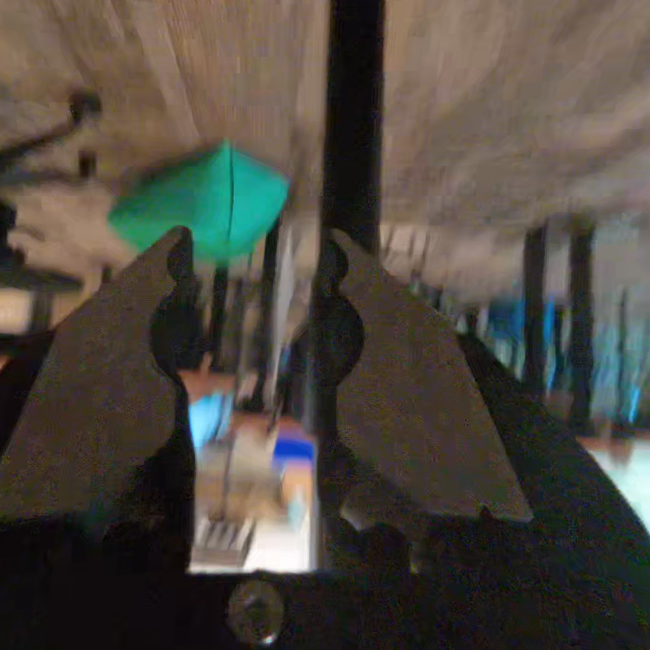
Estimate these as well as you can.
Range to the point at x=420, y=164?

4.6 ft.

Which object, the point at x=148, y=555 or the point at x=358, y=3, has more distance to the camera?

The point at x=358, y=3.

From the camera, how far is the point at x=294, y=141?

4.2 ft.

Camera distance of the point at x=184, y=350?

5.2 ft.

Next: the point at x=237, y=364 or the point at x=81, y=259, which is closer to the camera?

The point at x=237, y=364.

What's the spatial distance between the point at x=184, y=350 and the point at x=237, y=364?

1.4 ft.

